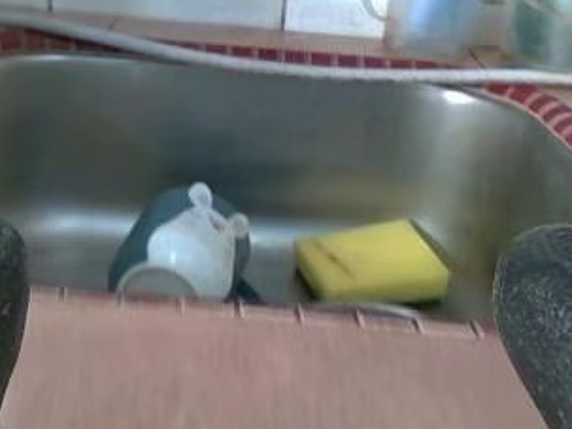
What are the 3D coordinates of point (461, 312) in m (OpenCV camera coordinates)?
(0.121, 0.069, 0.549)

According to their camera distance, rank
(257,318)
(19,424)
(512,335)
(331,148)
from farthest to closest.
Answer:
(331,148) → (257,318) → (19,424) → (512,335)

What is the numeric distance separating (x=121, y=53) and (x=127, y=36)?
14 millimetres

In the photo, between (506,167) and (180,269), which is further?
(506,167)

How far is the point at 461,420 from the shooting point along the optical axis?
0.22m

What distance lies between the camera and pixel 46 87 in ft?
1.74

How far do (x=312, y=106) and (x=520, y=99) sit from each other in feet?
0.47

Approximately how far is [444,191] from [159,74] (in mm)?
228

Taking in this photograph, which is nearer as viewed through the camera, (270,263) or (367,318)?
(367,318)

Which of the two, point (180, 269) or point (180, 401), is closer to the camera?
point (180, 401)

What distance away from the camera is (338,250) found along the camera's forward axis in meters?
0.57

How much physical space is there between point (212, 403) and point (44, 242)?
378 mm

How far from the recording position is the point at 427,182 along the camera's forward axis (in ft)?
1.92

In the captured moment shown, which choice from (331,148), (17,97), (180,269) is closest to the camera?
(180,269)

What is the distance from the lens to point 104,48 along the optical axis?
21.42 inches

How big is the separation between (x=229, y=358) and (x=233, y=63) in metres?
0.35

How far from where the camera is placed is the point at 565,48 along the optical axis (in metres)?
0.53

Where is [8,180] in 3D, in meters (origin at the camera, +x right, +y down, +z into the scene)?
(-0.201, -0.025, 0.532)

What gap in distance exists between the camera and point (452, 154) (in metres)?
0.57

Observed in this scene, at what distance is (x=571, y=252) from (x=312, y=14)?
55.2 cm

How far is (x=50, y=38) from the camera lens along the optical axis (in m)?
0.54

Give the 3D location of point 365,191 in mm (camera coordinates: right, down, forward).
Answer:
(59, -18, 592)

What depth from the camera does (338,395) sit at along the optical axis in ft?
0.72
